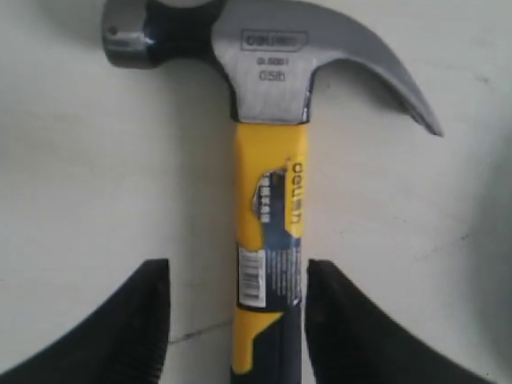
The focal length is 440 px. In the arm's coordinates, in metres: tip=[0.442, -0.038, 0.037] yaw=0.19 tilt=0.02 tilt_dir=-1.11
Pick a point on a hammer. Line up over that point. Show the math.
Hammer: pixel (266, 44)
Where the gripper would land: (241, 227)
Gap right in the picture ≈ 0.008 m
Gap up in the picture ≈ 0.061 m
Picture right, in the arm's axes = (cos(yaw), sin(yaw)) = (cos(0.19), sin(0.19)) = (0.982, 0.189)
Picture up, in the arm's axes = (-sin(yaw), cos(yaw)) = (-0.189, 0.982)
Move = gap right × picture right + gap up × picture up = 0.008 × (0.982, 0.189) + 0.061 × (-0.189, 0.982) = (-0.004, 0.061) m
New position = tip + move = (0.442, -0.038) + (-0.004, 0.061) = (0.438, 0.023) m
Length of the move = √((-0.004)² + 0.061²) = 0.061 m
Lined up before the move (within 0.02 m)? 0.061 ≥ 0.02, so no
